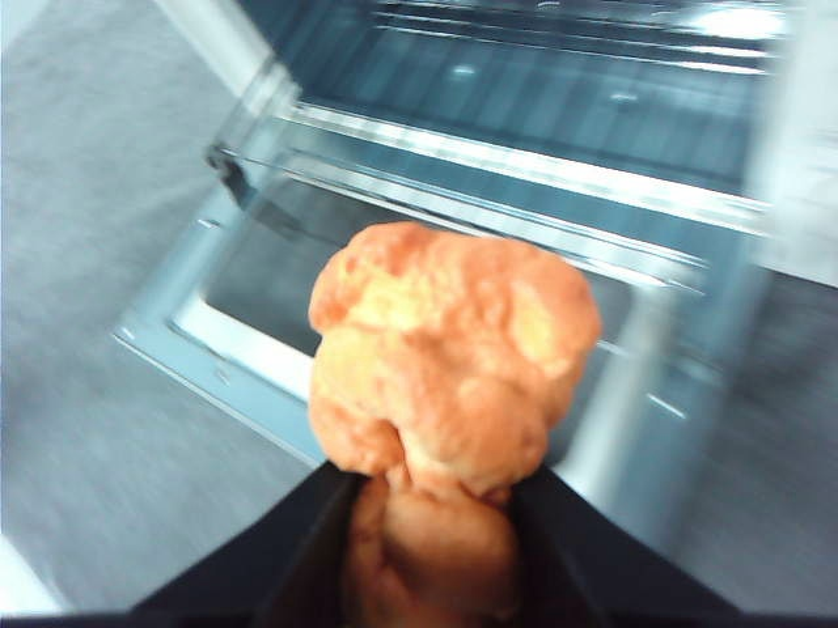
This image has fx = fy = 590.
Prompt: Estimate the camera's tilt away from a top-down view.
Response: About 34 deg

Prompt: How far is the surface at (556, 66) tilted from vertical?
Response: About 88 deg

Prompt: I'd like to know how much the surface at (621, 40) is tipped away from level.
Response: About 37 deg

